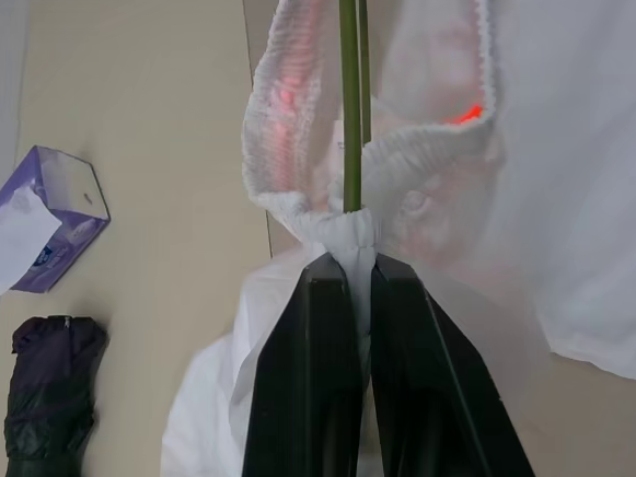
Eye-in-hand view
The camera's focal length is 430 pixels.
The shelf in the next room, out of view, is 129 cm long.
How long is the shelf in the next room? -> 129 cm
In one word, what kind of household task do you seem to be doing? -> Laundry
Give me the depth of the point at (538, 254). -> 0.212 metres
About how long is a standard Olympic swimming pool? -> 50 meters
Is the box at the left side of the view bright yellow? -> No, it's purple.
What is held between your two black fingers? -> White elastic-edged fabric
